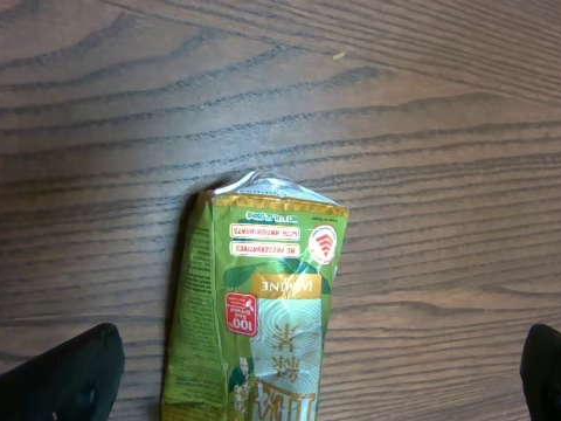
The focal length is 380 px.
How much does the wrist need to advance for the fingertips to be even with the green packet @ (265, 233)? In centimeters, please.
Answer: 4.4 centimeters in the pointing direction.
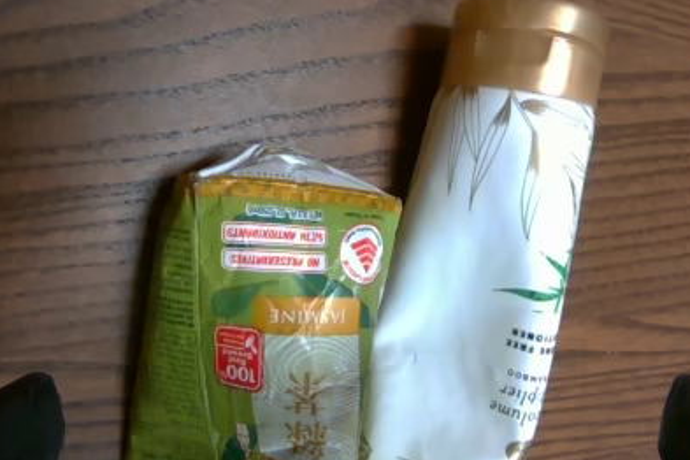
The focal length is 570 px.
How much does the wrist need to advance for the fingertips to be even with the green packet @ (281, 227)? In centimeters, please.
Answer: 4.5 centimeters in the pointing direction.
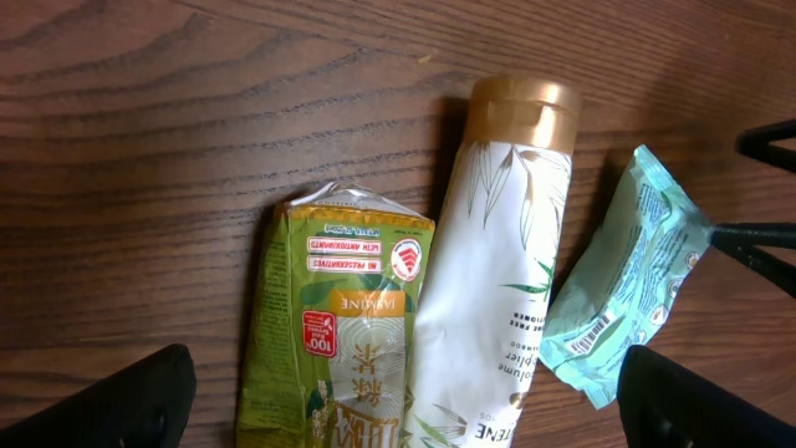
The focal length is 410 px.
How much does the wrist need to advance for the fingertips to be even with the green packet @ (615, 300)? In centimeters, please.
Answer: 10.0 centimeters in the pointing direction.
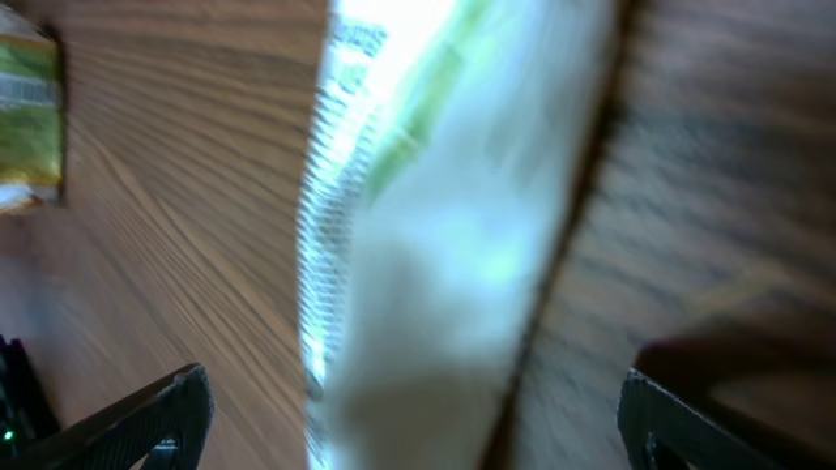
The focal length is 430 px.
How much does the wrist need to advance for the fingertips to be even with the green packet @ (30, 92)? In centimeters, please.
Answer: 22.5 centimeters in the pointing direction.
